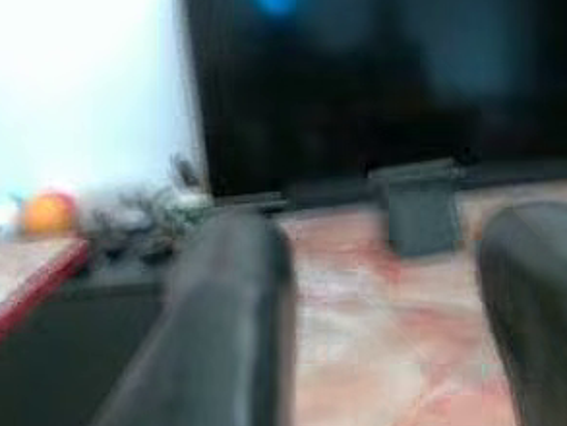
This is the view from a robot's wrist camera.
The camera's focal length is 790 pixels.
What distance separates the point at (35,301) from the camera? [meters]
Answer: 0.815m.
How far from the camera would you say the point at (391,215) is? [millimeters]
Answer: 710mm.
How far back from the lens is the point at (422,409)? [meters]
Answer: 0.427m.
